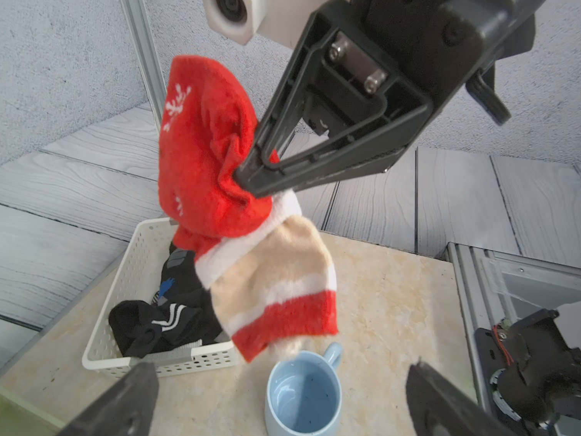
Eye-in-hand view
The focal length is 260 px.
Q1. What's the forward offset of the red sock at 203,158 from the fingertips along the tool axis?
A1. approximately 5.0 cm

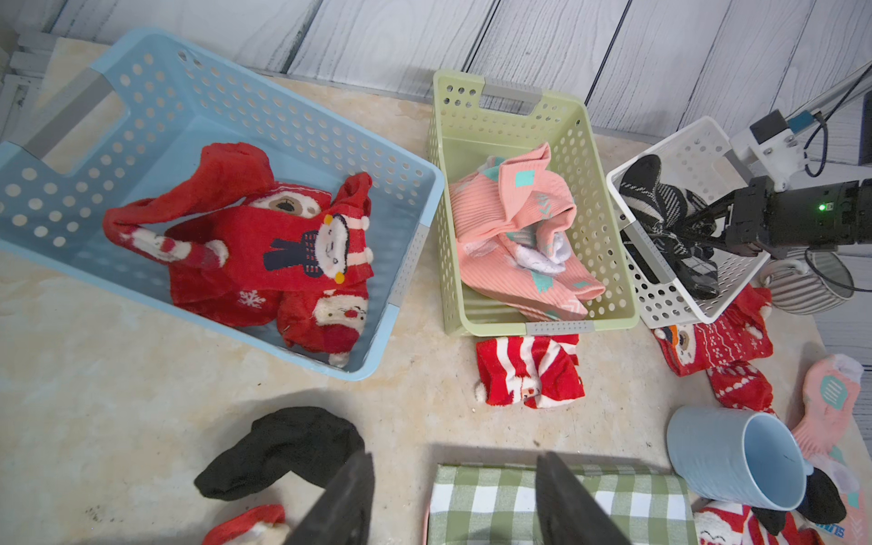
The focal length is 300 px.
Q2. What's the forward offset of the white basket at 679,301 from the fingertips along the tool axis?
A2. approximately 26.2 cm

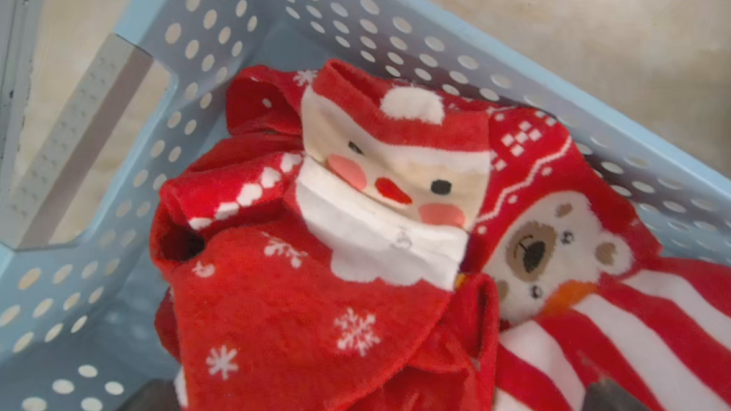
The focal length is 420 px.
Q3. What's the forward offset of the snowflake-patterned red sock at 304,344 from the fingertips along the tool axis?
A3. approximately 3.4 cm

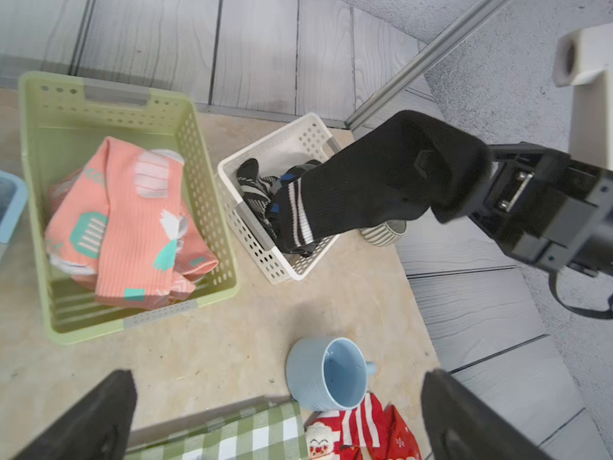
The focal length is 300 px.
Q4. What's the forward offset of the hanging black sock at 377,177 from the fingertips along the tool axis?
A4. approximately 17.1 cm

